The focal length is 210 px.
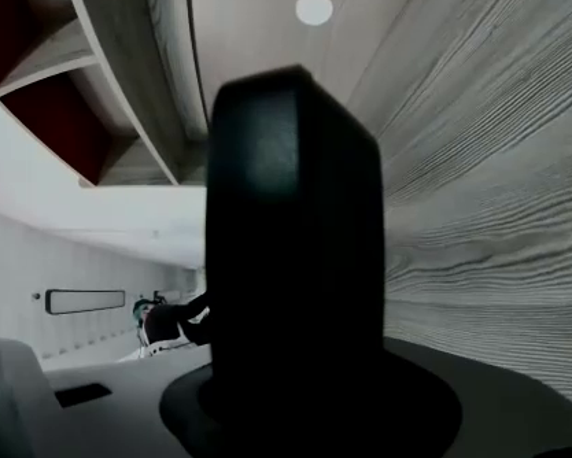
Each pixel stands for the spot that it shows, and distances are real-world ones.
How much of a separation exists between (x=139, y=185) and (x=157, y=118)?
7.70 inches

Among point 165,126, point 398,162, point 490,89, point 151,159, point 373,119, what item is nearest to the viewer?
point 490,89

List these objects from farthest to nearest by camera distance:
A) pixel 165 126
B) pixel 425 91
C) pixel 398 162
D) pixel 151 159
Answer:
pixel 151 159
pixel 165 126
pixel 398 162
pixel 425 91

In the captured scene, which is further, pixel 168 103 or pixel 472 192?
pixel 168 103

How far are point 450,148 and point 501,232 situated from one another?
0.306 ft

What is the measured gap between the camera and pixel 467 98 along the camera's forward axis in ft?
0.407

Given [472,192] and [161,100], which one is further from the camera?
[161,100]

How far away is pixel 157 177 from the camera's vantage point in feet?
1.454

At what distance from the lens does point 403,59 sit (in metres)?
0.198

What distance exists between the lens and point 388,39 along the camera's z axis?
0.219m

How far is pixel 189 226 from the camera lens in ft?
3.698

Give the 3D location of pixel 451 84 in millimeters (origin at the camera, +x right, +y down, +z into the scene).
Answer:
(157, -145, 137)

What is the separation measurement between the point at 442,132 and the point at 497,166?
72 mm

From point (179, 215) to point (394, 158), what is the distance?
38.07 inches

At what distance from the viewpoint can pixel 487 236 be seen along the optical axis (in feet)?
0.396

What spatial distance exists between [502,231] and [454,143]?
9.4 centimetres

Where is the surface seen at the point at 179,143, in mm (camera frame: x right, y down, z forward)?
(-235, -182, 416)

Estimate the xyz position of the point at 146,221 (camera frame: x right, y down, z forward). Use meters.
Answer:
(-0.737, -0.037, 1.017)

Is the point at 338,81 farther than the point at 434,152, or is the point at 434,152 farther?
the point at 338,81

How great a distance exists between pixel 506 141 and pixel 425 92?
118 mm

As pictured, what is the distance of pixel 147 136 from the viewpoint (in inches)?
11.22

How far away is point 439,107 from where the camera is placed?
15.8cm

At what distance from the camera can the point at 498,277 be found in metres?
0.113
